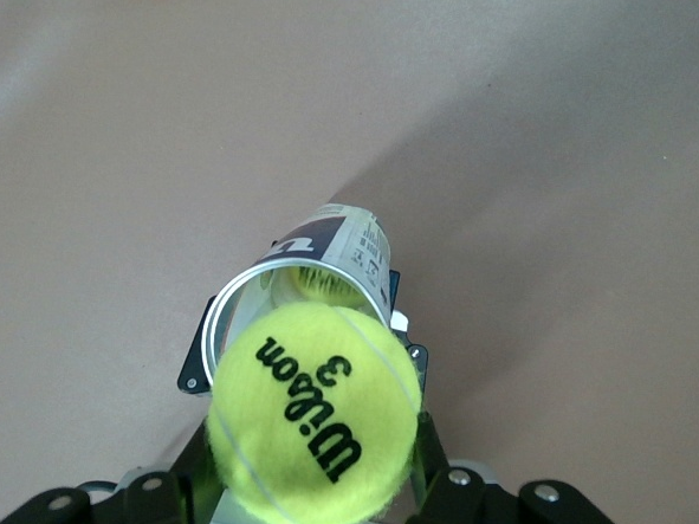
Input: I'd like the distance from the camera to the yellow tennis ball located at (315,435).
Output: 12.4 centimeters
Input: Compared with the point at (189,200), is the point at (40,435) closer to the camera?
Output: No
Input: Depth to the point at (97,351), please.
Output: 41.8 centimeters
Input: Using depth, how far is the point at (247,471) from the yellow tennis ball located at (315,435)?
Output: 2.1 centimeters
